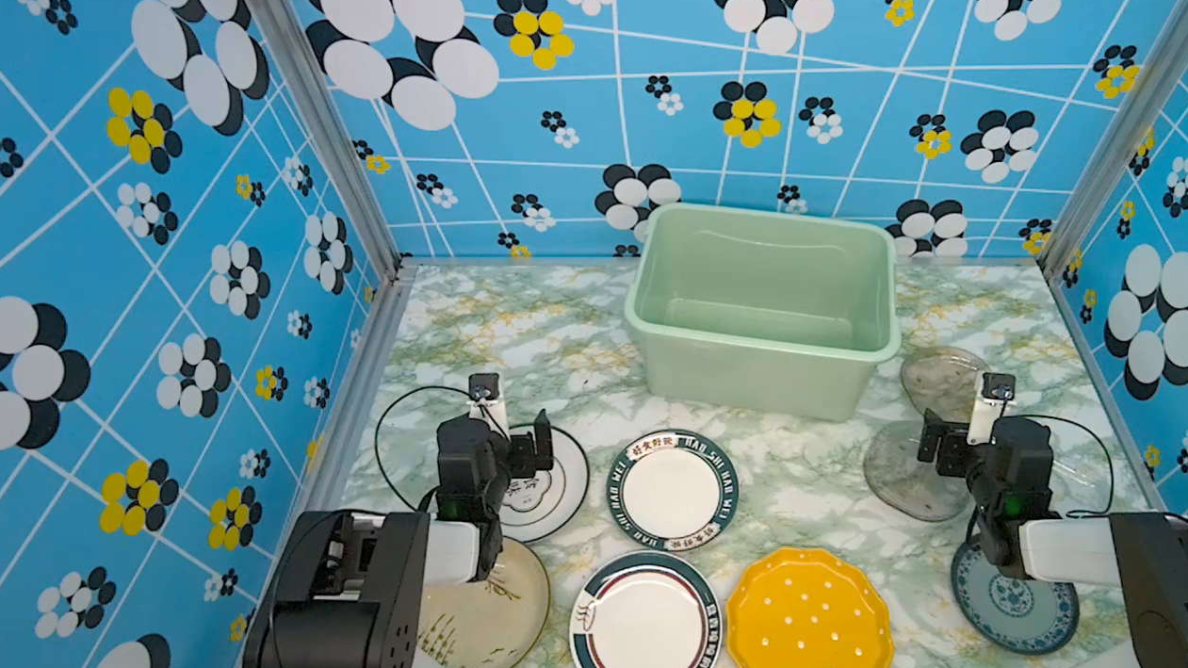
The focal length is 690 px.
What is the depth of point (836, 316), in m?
1.143
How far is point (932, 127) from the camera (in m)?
1.070
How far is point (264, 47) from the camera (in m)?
0.910
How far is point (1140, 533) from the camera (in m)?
0.497
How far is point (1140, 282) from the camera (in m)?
1.039
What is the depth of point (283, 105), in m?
0.956
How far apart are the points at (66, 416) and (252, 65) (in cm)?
49.4
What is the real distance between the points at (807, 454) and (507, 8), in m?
0.736
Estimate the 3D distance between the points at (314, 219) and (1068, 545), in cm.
105.3
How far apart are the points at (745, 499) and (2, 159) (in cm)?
82.7
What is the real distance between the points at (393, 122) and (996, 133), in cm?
92.6
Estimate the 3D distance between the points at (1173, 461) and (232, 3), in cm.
137.2
